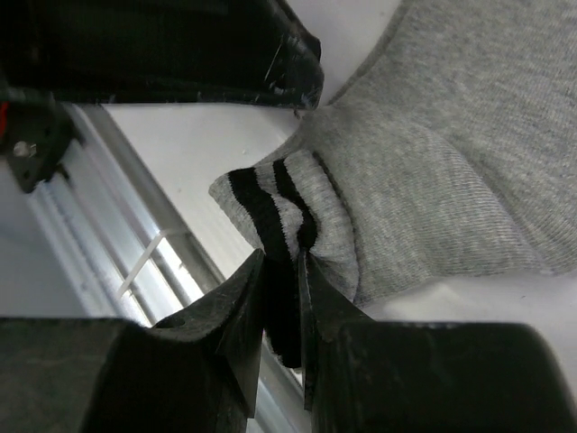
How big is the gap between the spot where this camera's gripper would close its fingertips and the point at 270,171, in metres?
0.04

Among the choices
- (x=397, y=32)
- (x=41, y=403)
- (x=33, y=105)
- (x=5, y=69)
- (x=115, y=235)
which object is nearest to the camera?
(x=41, y=403)

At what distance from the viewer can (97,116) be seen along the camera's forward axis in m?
0.23

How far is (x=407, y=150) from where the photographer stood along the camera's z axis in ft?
0.41

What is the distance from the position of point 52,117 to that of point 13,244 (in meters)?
0.12

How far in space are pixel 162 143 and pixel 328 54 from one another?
10.6 cm

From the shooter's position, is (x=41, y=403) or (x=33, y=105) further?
(x=33, y=105)

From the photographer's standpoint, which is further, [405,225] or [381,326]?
[405,225]

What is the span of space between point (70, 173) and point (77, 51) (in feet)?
0.59

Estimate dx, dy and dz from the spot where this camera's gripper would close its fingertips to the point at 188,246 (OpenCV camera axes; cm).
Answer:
(-5.4, -0.1, 4.5)

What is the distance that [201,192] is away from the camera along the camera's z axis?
0.19 meters

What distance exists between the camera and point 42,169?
0.24m

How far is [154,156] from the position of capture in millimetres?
203

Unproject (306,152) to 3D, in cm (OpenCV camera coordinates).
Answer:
(0.4, -2.4, 14.0)

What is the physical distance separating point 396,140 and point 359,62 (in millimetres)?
41

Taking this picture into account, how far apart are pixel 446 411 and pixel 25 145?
30.4cm

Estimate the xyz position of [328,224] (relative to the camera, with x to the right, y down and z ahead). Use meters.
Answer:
(0.012, 0.004, 0.133)

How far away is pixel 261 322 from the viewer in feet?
0.38

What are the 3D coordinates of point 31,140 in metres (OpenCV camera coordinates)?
(-0.184, -0.052, 0.243)

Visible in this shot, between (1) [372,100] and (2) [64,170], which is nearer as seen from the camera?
(1) [372,100]

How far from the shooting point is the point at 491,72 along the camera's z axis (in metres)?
0.12

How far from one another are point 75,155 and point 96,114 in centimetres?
3.3

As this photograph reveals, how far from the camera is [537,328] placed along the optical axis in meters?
0.12

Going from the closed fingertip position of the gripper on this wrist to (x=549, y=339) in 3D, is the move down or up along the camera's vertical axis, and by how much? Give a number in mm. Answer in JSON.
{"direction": "down", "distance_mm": 24}

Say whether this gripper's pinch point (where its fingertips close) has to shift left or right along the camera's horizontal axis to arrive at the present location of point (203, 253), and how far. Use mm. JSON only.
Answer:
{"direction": "left", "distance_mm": 45}

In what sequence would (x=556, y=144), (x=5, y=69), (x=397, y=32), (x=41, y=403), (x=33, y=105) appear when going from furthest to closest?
(x=33, y=105)
(x=397, y=32)
(x=556, y=144)
(x=5, y=69)
(x=41, y=403)

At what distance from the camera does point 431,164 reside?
11.9 cm
